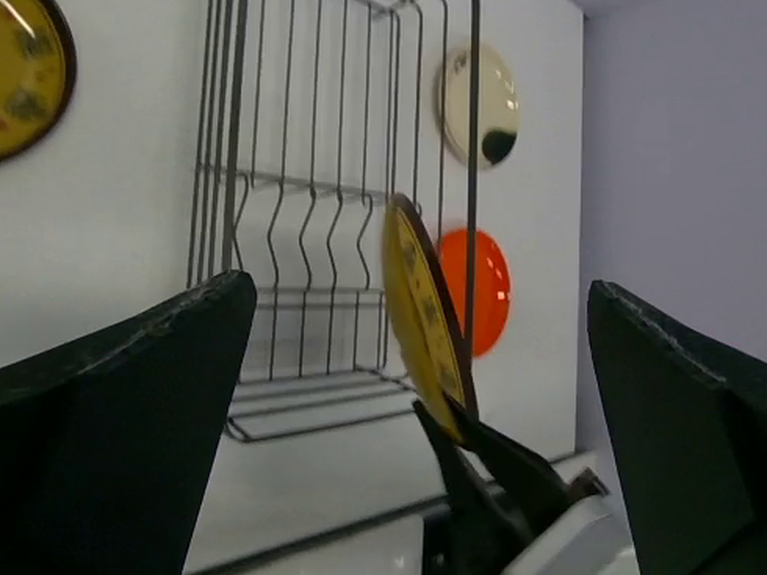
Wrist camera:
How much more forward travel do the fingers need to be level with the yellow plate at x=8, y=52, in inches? 9.7 inches
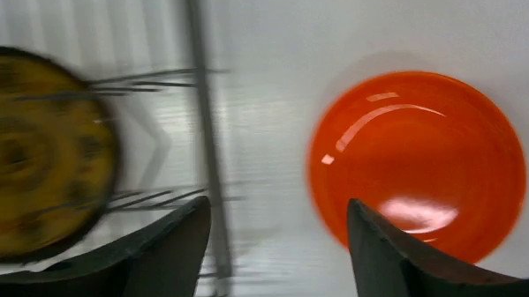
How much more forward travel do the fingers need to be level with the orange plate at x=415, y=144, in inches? 3.9 inches
